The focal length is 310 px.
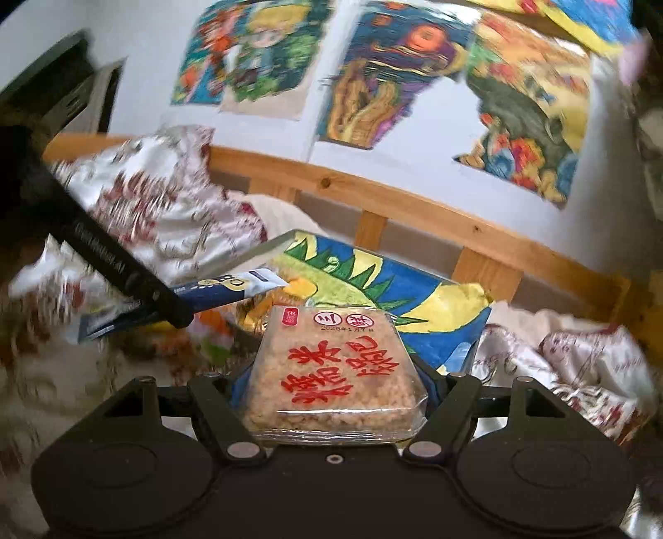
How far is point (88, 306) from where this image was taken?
0.28 meters

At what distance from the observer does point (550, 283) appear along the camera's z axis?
16.85 inches

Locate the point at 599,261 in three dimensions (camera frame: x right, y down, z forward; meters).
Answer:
(0.497, -0.046, 0.424)

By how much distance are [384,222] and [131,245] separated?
0.42 metres

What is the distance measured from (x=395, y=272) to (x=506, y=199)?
10.12 inches

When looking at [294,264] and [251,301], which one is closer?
[251,301]

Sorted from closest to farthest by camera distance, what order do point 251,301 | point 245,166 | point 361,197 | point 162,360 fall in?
1. point 162,360
2. point 251,301
3. point 361,197
4. point 245,166

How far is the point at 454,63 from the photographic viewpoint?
1.454ft

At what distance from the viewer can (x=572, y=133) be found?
389mm

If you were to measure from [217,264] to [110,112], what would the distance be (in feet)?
3.55

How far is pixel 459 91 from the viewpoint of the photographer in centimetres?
45.9

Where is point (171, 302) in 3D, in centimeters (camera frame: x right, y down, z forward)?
(-8.7, 0.8, 14.8)

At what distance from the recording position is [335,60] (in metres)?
0.53

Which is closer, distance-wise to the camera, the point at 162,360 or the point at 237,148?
the point at 162,360

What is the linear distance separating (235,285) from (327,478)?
0.620 ft

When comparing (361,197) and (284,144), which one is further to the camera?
(284,144)

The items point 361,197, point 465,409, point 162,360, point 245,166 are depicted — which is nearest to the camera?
point 465,409

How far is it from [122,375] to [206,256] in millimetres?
254

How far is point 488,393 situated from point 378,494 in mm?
56

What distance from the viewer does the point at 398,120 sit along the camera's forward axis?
20.48 inches

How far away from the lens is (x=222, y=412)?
2.75 inches

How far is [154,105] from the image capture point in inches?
29.86

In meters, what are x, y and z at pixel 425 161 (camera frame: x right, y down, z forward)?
(0.167, -0.231, 0.524)
